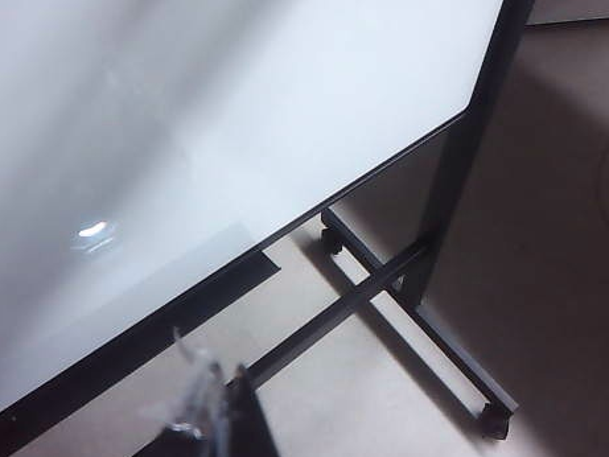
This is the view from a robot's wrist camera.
Which way is the whiteboard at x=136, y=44 from the gripper, left or right? Use a full sentence.
=> To bring the tool in line with the whiteboard, nudge it left.
Is the whiteboard beyond where the jaws end up after a 0.2 m advance along their pointing direction? Reply YES or NO.
=> YES
